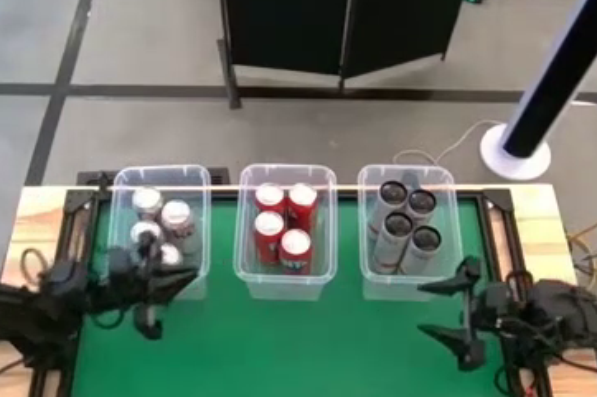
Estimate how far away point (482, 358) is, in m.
0.800
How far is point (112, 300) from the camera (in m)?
0.869
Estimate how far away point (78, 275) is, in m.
0.808
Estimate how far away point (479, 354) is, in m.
0.802
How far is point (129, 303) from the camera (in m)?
0.873
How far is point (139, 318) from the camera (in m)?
0.813
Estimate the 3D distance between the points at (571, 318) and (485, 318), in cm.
13.3
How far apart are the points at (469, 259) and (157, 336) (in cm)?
52.8
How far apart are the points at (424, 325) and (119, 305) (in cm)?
50.1
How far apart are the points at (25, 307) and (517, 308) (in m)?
0.780
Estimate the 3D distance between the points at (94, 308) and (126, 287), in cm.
8.6
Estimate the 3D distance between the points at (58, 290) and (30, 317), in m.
0.081
